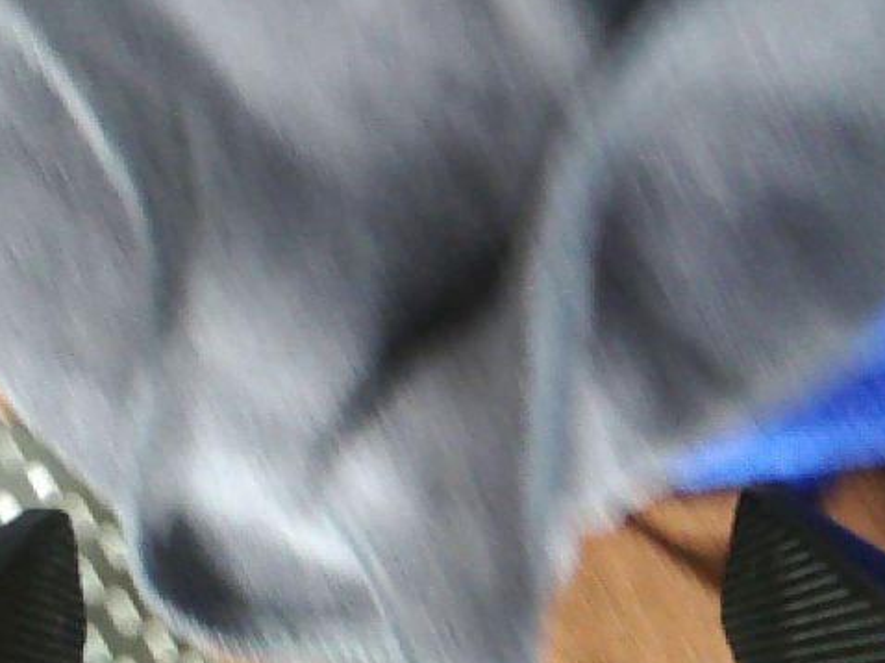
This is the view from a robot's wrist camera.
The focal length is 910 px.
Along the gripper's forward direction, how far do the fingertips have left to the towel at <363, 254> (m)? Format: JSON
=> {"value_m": 0.038}
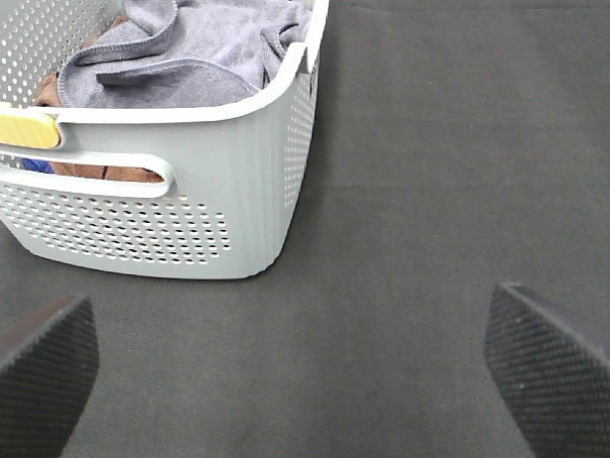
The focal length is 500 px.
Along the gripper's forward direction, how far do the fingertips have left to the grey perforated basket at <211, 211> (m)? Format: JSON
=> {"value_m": 0.204}
